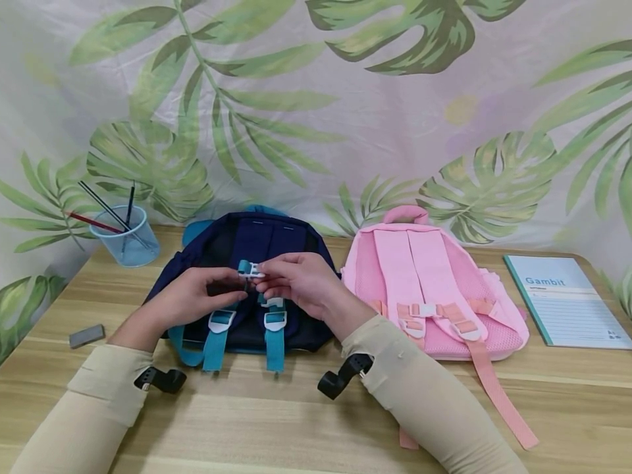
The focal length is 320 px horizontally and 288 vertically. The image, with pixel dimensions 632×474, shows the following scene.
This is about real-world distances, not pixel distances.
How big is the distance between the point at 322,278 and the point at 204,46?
371mm

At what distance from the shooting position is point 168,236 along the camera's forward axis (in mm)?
666

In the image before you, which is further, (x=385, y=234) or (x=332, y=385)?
(x=385, y=234)

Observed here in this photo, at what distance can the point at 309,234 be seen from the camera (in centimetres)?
63.2

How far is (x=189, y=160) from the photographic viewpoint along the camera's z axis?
1.786ft

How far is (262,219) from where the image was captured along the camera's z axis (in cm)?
64.2

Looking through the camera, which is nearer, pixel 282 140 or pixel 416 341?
pixel 416 341

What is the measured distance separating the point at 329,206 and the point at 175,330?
37.5 cm

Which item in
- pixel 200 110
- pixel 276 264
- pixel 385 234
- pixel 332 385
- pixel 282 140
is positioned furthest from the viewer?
pixel 385 234

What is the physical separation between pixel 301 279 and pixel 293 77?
0.327m

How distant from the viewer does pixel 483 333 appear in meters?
0.469

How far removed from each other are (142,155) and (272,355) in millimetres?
398

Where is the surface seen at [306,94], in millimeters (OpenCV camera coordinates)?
(-15, -243, 490)

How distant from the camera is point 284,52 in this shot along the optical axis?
0.440 m

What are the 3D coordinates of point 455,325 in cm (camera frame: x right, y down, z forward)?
(21.1, 15.0, 48.0)

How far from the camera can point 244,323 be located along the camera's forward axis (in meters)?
0.497

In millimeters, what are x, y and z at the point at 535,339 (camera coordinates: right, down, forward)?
(366, 191, 525)

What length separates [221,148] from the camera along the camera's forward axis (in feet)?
1.748

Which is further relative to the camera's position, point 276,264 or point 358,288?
point 358,288

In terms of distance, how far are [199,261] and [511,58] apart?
58.8 centimetres

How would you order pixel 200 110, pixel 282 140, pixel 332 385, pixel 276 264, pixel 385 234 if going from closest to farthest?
pixel 332 385, pixel 276 264, pixel 200 110, pixel 282 140, pixel 385 234

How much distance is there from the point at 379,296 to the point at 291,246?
0.193 meters

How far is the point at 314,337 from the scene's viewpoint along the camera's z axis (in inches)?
18.46
